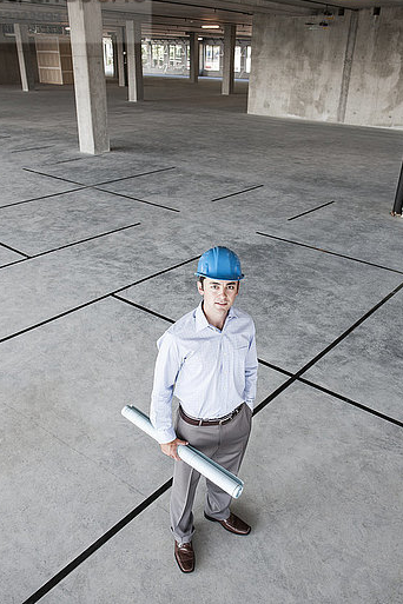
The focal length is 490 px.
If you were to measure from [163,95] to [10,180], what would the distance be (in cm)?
2251

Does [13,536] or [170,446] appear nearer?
[170,446]

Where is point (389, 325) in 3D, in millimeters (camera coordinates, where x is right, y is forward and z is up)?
(1976, 5101, -248)

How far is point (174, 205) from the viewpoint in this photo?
8968 mm

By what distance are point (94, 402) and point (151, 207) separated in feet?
18.3

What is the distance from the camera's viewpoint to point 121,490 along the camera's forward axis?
9.97 ft

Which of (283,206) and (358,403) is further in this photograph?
(283,206)

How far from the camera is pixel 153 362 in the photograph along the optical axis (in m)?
4.34

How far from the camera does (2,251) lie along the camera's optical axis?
668cm

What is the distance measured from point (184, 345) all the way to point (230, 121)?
19.3m

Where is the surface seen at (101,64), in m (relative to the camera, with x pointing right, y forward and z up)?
(-2.57, 12.78, 6.15)

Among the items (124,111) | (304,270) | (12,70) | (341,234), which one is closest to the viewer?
(304,270)

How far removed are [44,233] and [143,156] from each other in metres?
6.44

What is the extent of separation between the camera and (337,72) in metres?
20.3

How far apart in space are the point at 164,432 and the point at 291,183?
31.2 feet

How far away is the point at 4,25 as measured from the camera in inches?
1408

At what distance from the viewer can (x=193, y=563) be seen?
256cm

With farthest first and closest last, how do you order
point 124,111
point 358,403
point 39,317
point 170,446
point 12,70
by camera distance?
point 12,70 → point 124,111 → point 39,317 → point 358,403 → point 170,446

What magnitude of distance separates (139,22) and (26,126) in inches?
547

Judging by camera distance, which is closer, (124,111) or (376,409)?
(376,409)

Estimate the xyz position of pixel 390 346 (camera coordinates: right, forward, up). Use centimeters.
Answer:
(184, 472, -44)

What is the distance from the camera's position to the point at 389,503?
2987 mm

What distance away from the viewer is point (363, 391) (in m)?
4.05
